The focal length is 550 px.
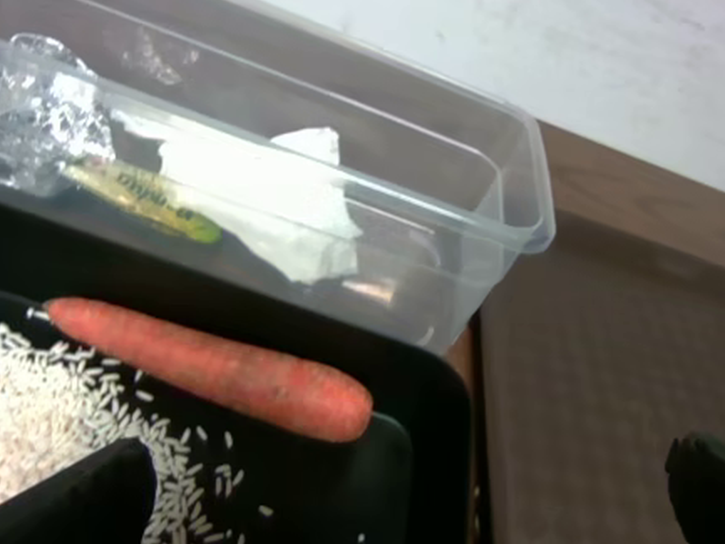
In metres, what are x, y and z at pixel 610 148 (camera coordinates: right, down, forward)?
(0.272, -0.136, 0.573)

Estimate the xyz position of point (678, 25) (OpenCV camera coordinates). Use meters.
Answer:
(0.300, -0.234, 0.486)

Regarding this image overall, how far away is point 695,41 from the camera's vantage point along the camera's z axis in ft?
1.61

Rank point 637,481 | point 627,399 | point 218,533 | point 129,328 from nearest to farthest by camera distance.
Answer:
point 218,533 < point 129,328 < point 637,481 < point 627,399

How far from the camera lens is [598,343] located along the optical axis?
0.33 meters

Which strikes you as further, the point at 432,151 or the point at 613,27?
the point at 613,27

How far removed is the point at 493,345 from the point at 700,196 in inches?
16.08

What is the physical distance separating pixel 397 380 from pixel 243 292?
7.5 centimetres

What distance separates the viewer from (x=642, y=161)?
0.57 metres

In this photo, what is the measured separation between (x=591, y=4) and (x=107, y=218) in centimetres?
46.0

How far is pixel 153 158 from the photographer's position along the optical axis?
0.726ft

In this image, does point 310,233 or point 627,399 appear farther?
point 627,399

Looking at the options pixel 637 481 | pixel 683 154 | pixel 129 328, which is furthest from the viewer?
pixel 683 154

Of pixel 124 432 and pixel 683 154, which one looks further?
pixel 683 154

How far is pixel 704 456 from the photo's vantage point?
0.08 m

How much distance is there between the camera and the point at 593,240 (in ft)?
1.35

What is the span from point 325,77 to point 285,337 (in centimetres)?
15.9

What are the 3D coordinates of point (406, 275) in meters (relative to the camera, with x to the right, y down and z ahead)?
(0.019, 0.001, 0.236)

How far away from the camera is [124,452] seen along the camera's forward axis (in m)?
0.09

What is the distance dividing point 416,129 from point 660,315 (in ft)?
0.72

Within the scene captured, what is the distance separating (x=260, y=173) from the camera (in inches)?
8.39

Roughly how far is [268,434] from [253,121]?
0.635ft

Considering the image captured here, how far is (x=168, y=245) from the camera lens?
0.887ft
